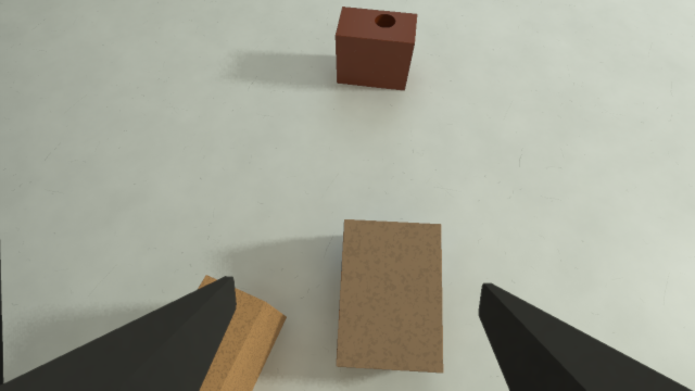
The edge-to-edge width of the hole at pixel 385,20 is 2.4 centimetres.
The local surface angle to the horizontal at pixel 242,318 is 0°.
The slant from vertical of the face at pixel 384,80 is 0°.
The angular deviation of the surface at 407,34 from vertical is 90°.
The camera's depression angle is 64°.
